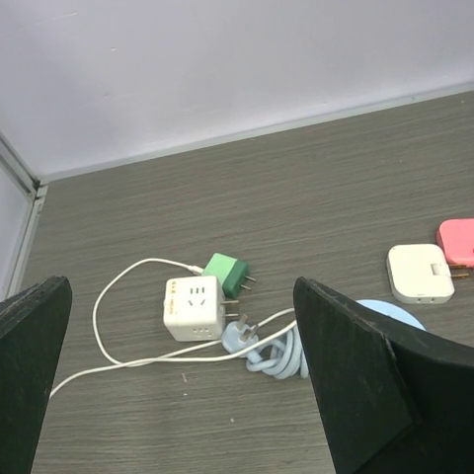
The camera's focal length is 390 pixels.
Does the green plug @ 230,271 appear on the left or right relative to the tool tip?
right

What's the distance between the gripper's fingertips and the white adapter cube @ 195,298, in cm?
25.9cm

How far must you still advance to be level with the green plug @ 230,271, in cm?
17.7cm

